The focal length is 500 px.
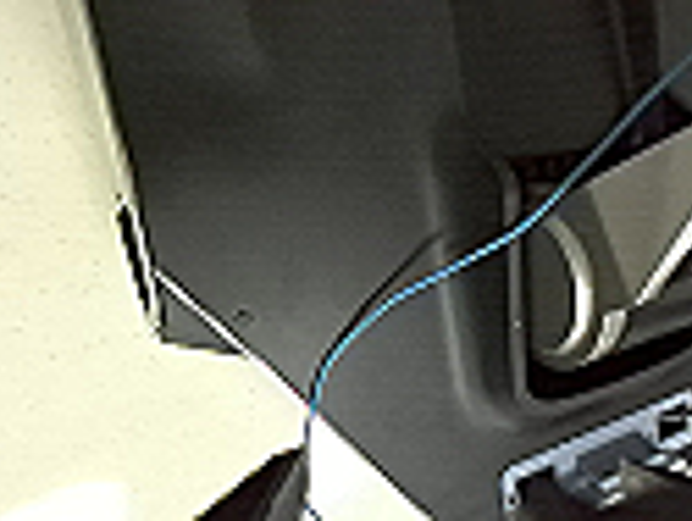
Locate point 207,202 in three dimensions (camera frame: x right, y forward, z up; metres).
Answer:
(-0.084, 0.313, 0.035)

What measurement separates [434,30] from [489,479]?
1.079 feet

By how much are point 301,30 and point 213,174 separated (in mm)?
106

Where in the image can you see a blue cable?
(473,257)

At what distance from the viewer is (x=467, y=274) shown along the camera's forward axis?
33.9 centimetres

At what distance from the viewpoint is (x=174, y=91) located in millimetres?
304

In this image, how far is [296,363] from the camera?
327 millimetres

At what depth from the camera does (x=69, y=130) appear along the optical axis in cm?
53.8

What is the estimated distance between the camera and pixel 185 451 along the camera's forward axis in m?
0.643

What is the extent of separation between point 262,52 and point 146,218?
12.3 cm

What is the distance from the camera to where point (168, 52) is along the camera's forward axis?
0.300 metres

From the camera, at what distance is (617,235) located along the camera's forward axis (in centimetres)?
27.2

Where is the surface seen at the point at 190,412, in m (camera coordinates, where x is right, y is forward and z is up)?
(-0.189, 0.634, -0.188)

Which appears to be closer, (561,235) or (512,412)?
(561,235)

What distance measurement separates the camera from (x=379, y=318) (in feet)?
1.107

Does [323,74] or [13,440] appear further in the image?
[13,440]

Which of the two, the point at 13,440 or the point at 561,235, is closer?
the point at 561,235

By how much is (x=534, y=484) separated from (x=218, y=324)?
279 mm
